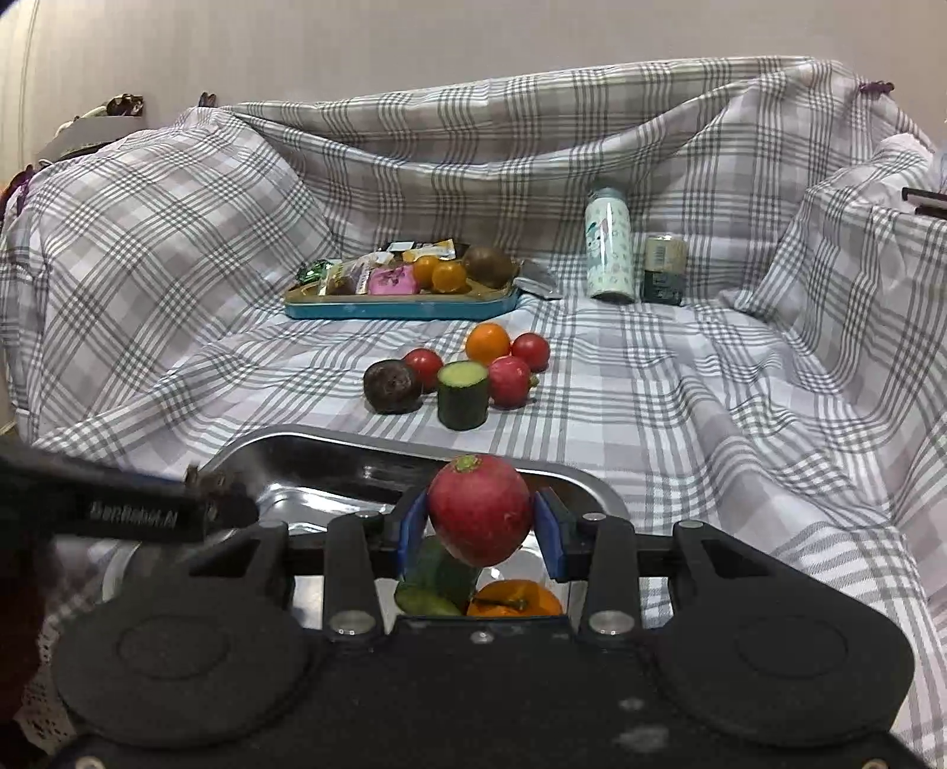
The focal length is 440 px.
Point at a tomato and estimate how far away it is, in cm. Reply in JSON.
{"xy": [425, 361], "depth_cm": 35.0}
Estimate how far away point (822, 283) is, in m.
0.37
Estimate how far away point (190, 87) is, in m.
0.63
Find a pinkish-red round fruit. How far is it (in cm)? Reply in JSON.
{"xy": [478, 500], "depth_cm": 13.0}
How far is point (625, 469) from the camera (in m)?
0.27
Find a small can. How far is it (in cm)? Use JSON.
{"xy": [666, 252], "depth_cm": 52.9}
